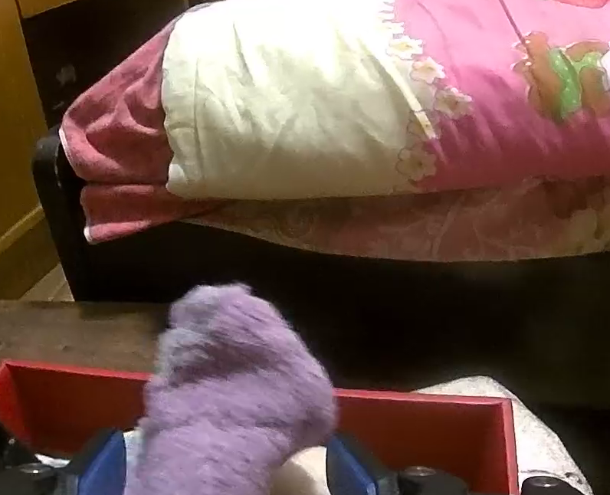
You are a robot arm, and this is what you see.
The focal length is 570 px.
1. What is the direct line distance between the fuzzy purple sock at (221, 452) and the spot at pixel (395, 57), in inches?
11.5 in
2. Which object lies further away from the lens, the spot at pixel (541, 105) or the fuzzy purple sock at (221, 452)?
the spot at pixel (541, 105)
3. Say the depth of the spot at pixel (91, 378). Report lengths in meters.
0.287 m
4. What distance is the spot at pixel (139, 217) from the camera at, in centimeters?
43.1 cm
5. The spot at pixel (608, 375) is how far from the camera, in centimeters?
41.9 cm
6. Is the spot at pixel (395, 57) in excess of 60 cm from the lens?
nope
